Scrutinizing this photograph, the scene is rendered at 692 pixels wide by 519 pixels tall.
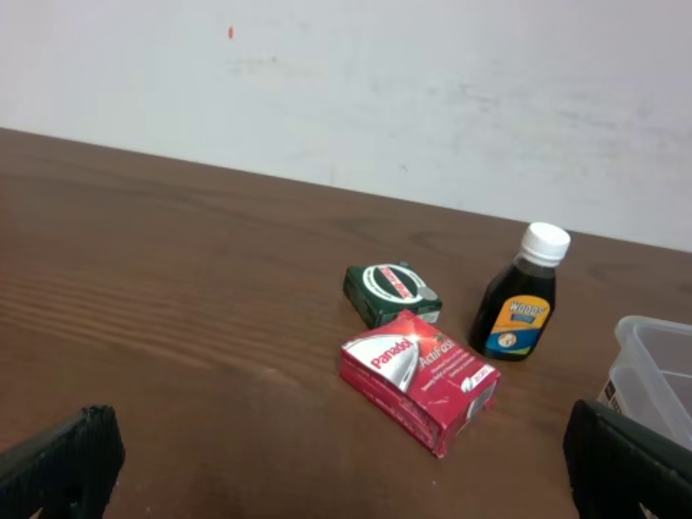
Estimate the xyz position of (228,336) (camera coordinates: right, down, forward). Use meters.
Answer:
(-0.089, 0.058, 0.351)

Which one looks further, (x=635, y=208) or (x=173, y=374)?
(x=635, y=208)

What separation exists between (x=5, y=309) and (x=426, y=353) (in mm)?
308

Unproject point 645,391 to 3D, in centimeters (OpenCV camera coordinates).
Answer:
(14.8, 6.5, 23.4)

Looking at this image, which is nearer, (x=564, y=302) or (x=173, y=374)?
(x=173, y=374)

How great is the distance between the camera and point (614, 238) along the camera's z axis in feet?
2.019

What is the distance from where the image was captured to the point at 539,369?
0.376 metres

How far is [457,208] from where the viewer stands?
24.18 inches

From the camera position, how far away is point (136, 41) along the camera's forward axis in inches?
21.48

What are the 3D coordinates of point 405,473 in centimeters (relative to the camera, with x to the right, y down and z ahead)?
(3.5, 12.7, 27.7)

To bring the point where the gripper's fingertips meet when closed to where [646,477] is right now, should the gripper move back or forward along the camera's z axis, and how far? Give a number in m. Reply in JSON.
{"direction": "back", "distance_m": 0.023}

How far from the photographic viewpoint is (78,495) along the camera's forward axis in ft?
0.264

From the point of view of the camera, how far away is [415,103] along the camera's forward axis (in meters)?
0.550

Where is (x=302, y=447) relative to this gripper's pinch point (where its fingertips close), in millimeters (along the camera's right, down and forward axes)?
(-23, 79, 184)

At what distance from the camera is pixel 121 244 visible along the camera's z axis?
17.04 inches

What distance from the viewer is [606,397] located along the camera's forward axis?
283mm

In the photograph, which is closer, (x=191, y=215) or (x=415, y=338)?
(x=415, y=338)

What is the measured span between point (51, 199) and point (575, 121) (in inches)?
23.08

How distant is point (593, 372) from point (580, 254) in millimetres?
221

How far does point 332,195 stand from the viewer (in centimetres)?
59.8

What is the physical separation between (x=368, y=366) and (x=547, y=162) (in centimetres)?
39.8

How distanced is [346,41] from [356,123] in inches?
3.64

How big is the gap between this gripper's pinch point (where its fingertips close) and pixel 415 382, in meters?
0.208

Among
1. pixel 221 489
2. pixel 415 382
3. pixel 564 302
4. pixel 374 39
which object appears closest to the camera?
pixel 221 489

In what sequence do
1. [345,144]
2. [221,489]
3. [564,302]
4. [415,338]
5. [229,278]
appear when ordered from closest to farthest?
[221,489]
[415,338]
[229,278]
[564,302]
[345,144]

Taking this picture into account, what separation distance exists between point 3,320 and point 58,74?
39.2cm

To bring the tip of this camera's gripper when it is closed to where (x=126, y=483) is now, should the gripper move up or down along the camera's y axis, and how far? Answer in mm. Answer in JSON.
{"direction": "down", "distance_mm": 85}
